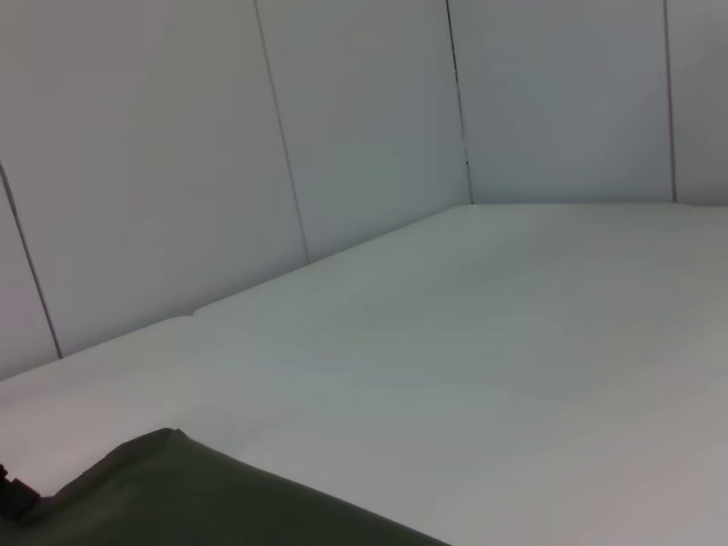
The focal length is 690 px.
Operator: Out of the shirt seen at (195,490) and the surface at (262,149), which is closer in?
Robot: The shirt seen at (195,490).
Operator: Could you check which is nearer to the camera, the surface at (618,41) or the surface at (635,513)?
Robot: The surface at (635,513).
Operator: Looking at this photo, what's the depth of the surface at (395,236)? I need it in cm. No need to be exact. Don't use digits.
Robot: One hundred fifteen centimetres.
Operator: How big is the depth gap between the surface at (407,41) and the surface at (708,123)? I need it in cm. No need to be exact. Don't use digits.
Robot: Twenty-one centimetres.
Operator: How far apart, point to point, are the shirt seen at (195,490) and the surface at (635,513)? I need it in cm. No need to be exact. Don't use digits.
Robot: Twenty-eight centimetres.
Operator: Find the distance between the surface at (375,485) and the camera. I need it in cm. No need to be exact. Don't use digits.
Robot: Forty-four centimetres.
Operator: what is distance between the surface at (395,236) and the surface at (262,149)
I need it in cm. No need to be exact. Don't use digits.
Robot: Twenty-seven centimetres.
Operator: What distance is there between the surface at (375,485) and the surface at (708,123)? I need it in cm. No need to be exact. Don't use digits.
Robot: Seventy-six centimetres.
